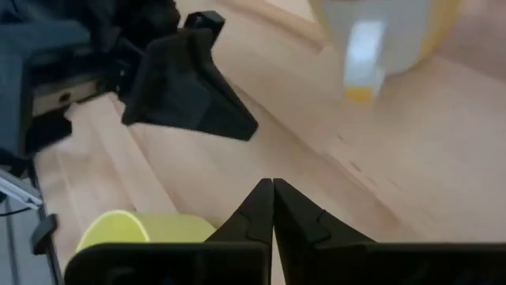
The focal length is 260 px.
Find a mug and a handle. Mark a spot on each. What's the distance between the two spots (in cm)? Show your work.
Mug: pixel (387, 32), depth ≈ 13.4 cm
Handle: pixel (364, 72), depth ≈ 13.1 cm
Difference in the image plane ≈ 2.6 cm
Depth difference = 13.4 - 13.1 = 0.3 cm
Straight-line distance = √(difference in the image plane² + depth difference²) = √(2.6² + 0.3²) = 2.6 cm
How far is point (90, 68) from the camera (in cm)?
12.7
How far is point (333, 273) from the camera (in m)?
0.050
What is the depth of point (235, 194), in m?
0.239
